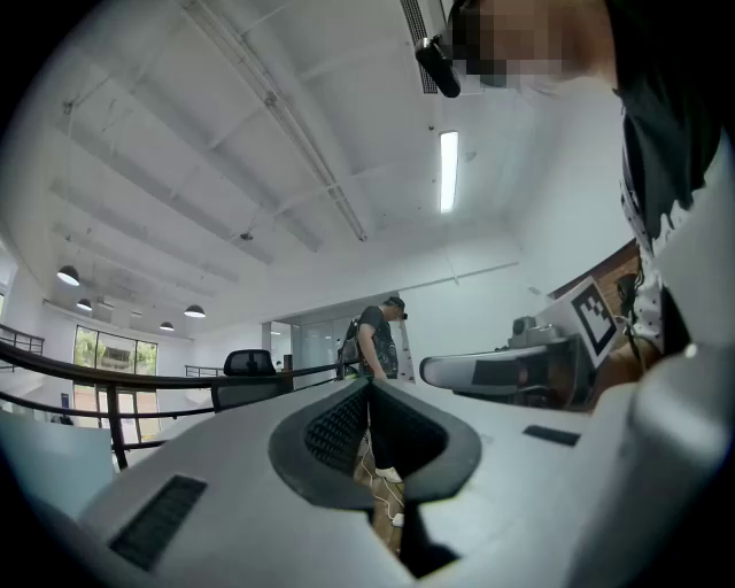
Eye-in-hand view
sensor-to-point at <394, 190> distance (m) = 2.6
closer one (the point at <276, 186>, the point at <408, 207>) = point at <276, 186>
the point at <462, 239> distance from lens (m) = 2.9
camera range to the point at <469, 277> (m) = 2.8
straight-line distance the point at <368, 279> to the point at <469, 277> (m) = 1.9
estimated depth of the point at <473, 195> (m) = 2.5
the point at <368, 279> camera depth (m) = 3.3
